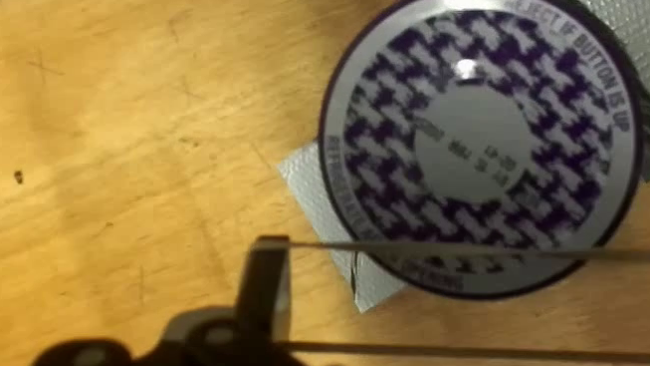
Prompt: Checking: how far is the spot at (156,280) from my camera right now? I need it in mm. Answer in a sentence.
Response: Along the camera's viewing axis, the spot at (156,280) is 320 millimetres out.

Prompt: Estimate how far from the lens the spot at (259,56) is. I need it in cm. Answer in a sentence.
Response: The spot at (259,56) has a depth from the camera of 29.5 centimetres.

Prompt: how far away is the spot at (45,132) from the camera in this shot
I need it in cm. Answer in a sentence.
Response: The distance from the camera to the spot at (45,132) is 32.4 centimetres.

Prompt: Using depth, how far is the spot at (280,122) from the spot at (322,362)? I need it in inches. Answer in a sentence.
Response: Measured in 3D, the distance from the spot at (280,122) to the spot at (322,362) is 4.0 inches.

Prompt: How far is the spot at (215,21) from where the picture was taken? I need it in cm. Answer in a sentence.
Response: The spot at (215,21) sits 29.8 centimetres from the camera.

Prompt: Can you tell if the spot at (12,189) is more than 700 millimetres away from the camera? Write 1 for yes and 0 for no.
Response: 0

